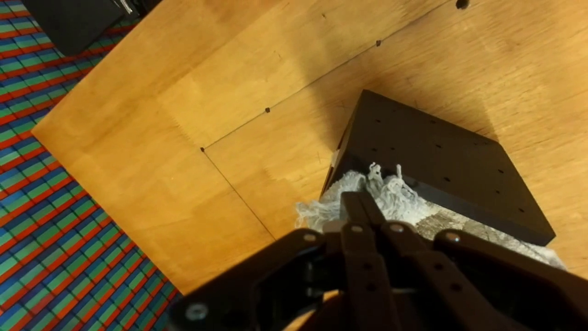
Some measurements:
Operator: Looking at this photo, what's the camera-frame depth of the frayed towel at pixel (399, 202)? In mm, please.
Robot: Close to 193 millimeters.
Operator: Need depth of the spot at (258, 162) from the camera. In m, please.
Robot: 0.392 meters, roughly.
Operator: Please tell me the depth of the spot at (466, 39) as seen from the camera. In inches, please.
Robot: About 11.0 inches from the camera.
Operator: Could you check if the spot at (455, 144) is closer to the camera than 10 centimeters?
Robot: no
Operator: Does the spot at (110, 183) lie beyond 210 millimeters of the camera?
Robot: yes
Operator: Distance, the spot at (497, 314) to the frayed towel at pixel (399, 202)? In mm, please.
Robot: Somewhere around 118 millimeters.
